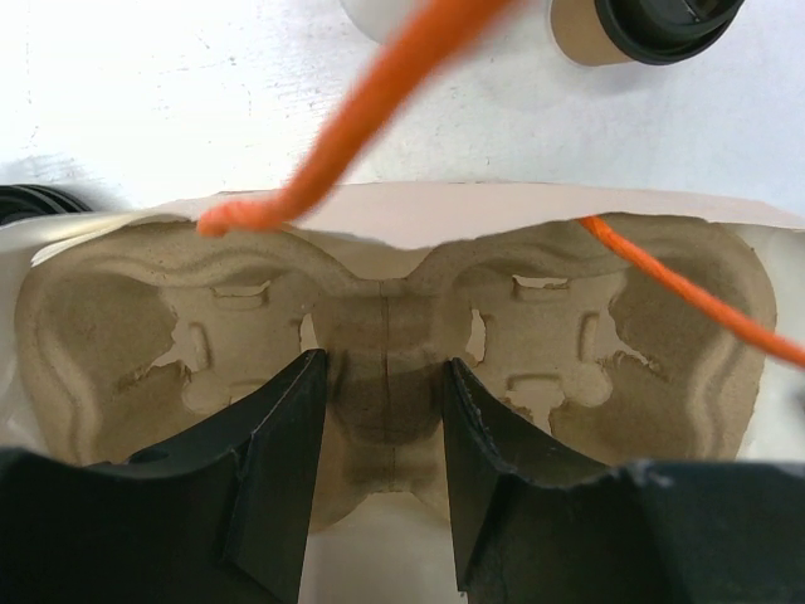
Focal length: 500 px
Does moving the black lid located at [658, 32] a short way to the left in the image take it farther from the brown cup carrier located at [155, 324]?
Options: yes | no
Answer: no
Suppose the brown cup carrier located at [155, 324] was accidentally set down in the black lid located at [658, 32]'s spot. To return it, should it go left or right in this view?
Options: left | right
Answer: left
